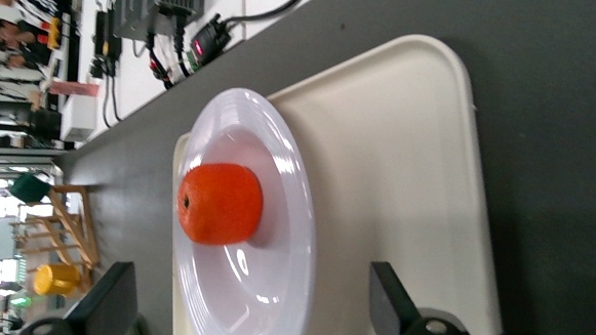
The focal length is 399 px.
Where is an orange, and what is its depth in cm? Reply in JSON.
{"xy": [220, 203], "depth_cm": 29.8}
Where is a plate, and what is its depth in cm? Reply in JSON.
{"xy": [247, 119], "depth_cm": 31.0}
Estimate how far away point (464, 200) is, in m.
0.188
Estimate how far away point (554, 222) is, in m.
0.159
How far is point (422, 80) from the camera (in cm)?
21.1
